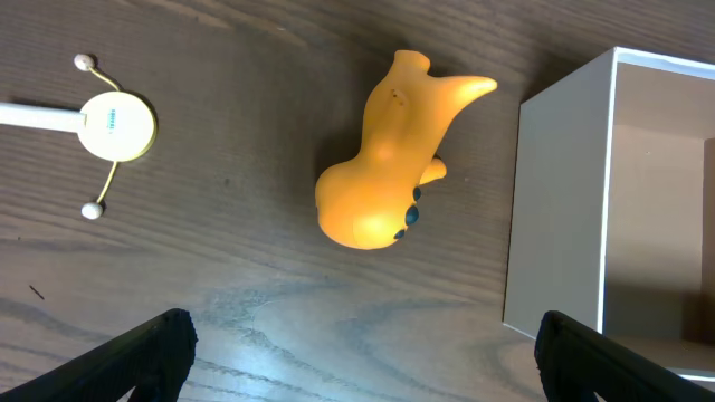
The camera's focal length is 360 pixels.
Is the arm lined up on the orange toy at x=369, y=193, give or take 0.04 m? -> yes
